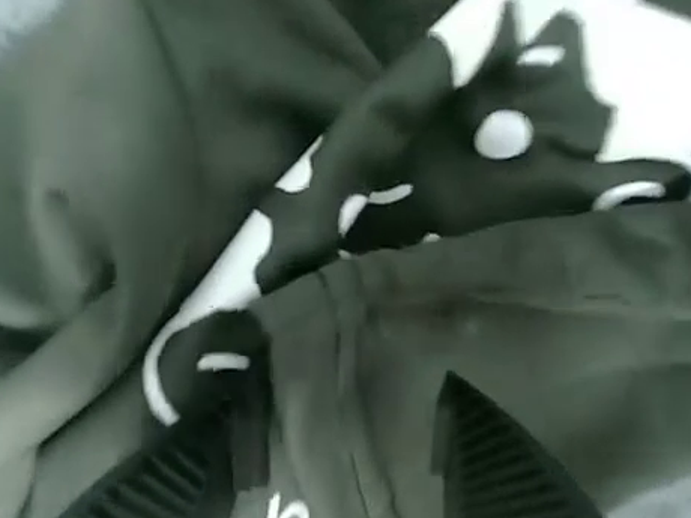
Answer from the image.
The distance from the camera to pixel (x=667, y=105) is 11.5cm.
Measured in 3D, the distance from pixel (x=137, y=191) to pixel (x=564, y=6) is 7.8cm.
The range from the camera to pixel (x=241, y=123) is 12.5cm.
